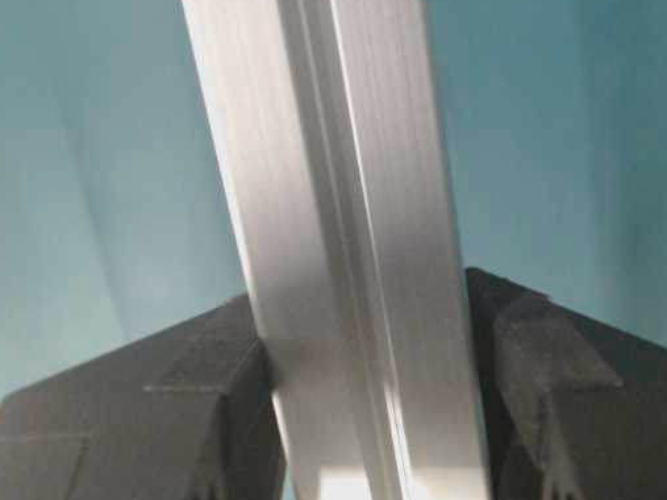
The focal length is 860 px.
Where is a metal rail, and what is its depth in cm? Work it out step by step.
Pixel: (307, 7)
Edge pixels: (237, 237), (451, 207)
Apparent size = √((451 - 237)² + (237 - 207)²) = 216 px
Actual size ≈ 3.0 cm
Depth = focal length · actual size / apparent size = 860 · 3.0 / 216 = 11.9 cm
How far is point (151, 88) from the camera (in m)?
0.45
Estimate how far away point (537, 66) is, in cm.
45.3
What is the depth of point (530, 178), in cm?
47.5
